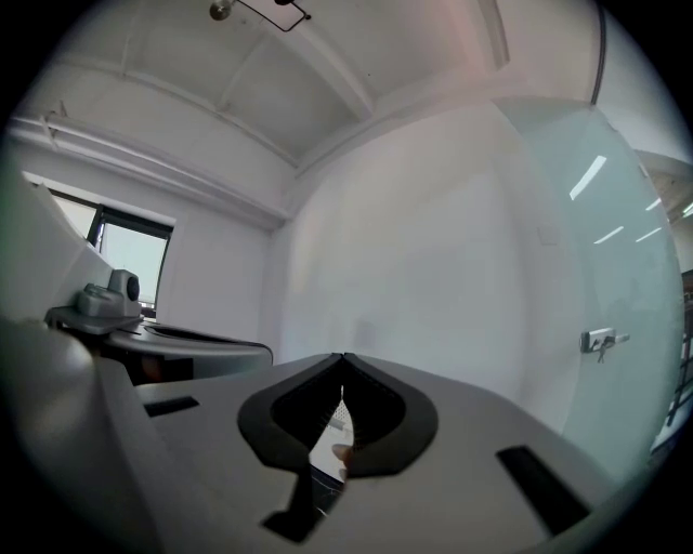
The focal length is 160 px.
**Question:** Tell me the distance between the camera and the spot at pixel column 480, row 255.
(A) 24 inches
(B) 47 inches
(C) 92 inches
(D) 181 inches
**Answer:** (A)

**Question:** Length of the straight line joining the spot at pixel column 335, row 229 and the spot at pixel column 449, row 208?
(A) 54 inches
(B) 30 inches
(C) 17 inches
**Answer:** (B)

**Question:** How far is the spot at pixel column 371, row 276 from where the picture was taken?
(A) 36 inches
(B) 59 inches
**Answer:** (A)

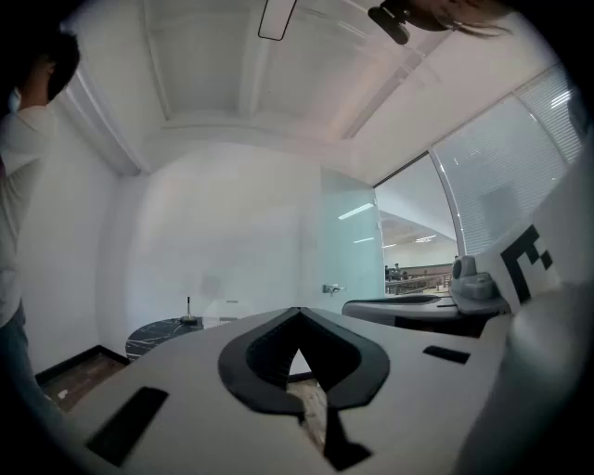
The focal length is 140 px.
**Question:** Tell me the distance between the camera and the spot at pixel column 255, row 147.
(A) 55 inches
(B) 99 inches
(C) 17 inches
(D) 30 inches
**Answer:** (A)

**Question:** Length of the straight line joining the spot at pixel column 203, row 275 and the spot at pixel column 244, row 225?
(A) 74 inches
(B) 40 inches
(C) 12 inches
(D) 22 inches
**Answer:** (D)

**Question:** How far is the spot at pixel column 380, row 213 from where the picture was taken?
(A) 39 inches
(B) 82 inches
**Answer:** (B)

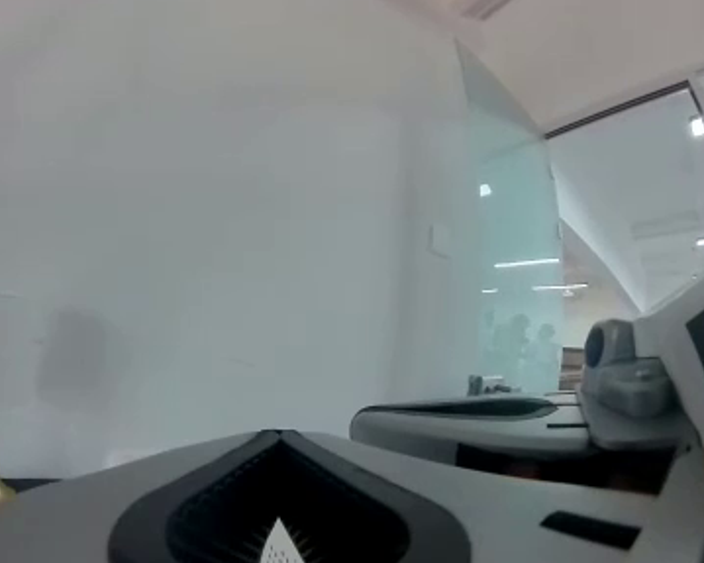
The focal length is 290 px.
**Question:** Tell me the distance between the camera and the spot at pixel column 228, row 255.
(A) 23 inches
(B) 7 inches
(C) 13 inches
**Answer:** (A)

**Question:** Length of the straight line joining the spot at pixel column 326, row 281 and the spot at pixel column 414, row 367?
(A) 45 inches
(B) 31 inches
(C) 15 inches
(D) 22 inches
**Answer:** (C)

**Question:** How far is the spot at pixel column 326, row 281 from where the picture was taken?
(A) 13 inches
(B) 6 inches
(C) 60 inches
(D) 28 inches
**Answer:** (D)

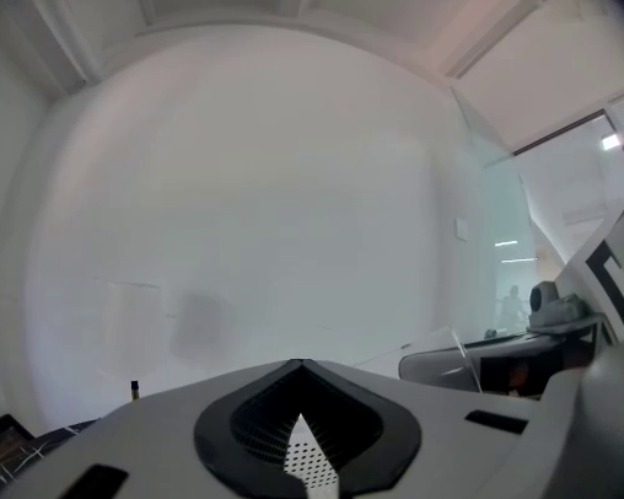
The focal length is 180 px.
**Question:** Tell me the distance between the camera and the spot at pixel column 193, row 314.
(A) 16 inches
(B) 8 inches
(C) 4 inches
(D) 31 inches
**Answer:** (A)

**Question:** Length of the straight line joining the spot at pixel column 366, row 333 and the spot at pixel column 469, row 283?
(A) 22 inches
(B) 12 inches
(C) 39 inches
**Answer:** (A)

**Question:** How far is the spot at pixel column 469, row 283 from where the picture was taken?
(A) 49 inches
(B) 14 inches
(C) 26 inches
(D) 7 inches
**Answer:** (C)

